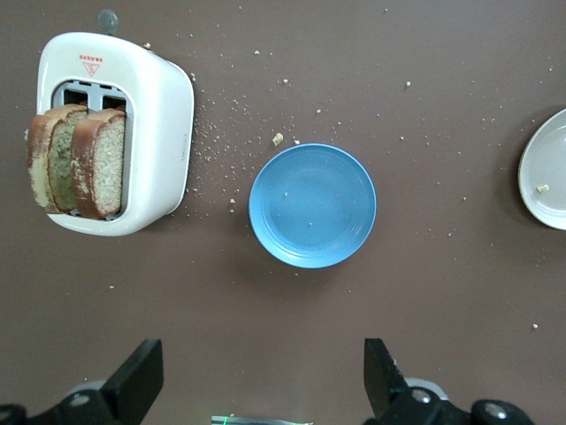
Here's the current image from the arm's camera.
Input: If you use the toaster as a reference, is the blue plate at pixel 313,201 on the left or the right in the photo?
Output: Right
Input: If the gripper heads right from where it is now, is it moving away from the slice? Return a boolean.
Output: True
Input: Is the slice farther from the camera or closer to it than the blue plate at pixel 313,201?
Output: Closer
Input: Which way, up or down in the image, would the slice have to slide to end up at the toaster?
Output: Up
